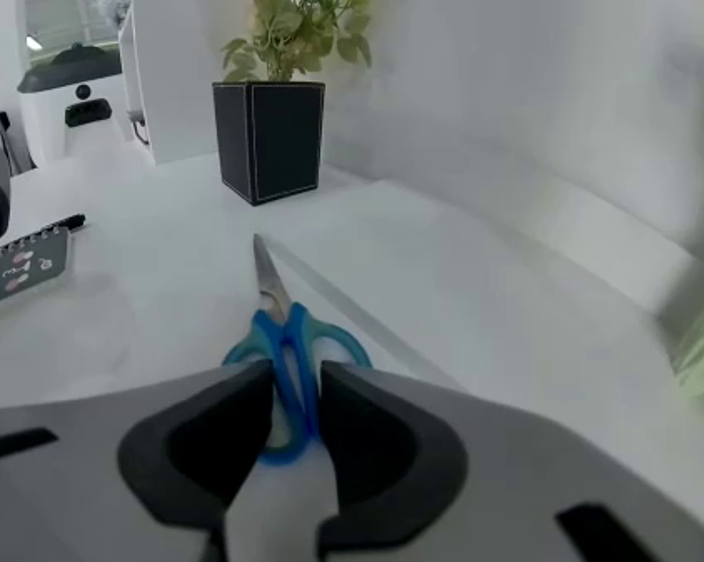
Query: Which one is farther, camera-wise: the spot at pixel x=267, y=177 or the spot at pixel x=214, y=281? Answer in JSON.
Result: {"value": "spot at pixel x=267, y=177"}
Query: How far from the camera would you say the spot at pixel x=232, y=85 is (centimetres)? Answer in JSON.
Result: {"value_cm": 16.4}
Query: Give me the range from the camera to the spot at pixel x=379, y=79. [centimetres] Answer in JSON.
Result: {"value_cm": 25.9}
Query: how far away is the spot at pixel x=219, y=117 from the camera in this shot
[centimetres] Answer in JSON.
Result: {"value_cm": 20.2}
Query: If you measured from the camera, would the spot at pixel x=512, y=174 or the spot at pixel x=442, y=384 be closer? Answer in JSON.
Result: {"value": "spot at pixel x=442, y=384"}
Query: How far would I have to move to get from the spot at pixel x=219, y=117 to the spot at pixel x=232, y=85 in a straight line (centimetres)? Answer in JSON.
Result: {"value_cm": 5.1}
